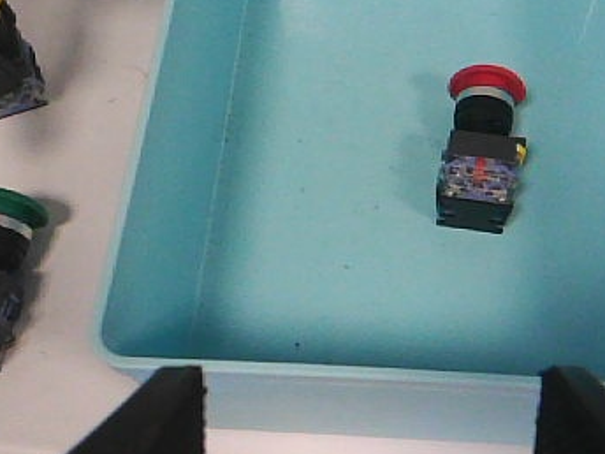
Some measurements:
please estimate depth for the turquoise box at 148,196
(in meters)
0.336 meters

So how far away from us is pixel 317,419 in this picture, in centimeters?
34.6 centimeters

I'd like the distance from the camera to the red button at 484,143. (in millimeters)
401 millimeters

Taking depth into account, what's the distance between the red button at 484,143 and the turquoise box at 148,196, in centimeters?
16.0 centimeters

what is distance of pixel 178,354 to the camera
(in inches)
14.8 inches

